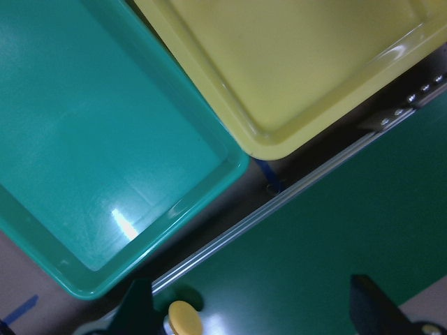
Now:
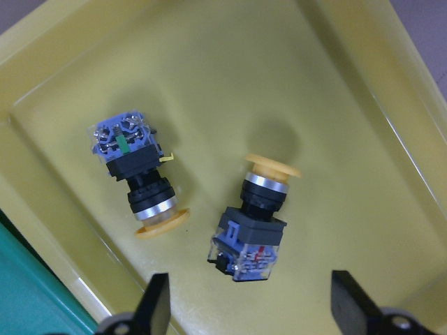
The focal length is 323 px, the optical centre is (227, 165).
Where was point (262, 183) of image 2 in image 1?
out of view
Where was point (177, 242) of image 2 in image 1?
out of view
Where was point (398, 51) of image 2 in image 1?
out of view
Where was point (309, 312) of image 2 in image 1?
[311, 59]
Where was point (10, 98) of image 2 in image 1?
out of view
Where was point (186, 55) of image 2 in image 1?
out of view
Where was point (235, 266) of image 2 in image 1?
out of view
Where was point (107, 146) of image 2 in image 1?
out of view
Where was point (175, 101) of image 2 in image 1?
out of view
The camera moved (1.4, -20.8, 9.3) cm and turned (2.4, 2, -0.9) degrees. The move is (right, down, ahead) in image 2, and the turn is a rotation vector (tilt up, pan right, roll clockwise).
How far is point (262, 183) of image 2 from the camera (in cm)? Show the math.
Match in image 1: out of view, so can't triangulate
Estimated depth ~ 19.9 cm
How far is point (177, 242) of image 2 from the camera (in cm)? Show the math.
Match in image 1: out of view, so can't triangulate
Estimated depth ~ 23.4 cm
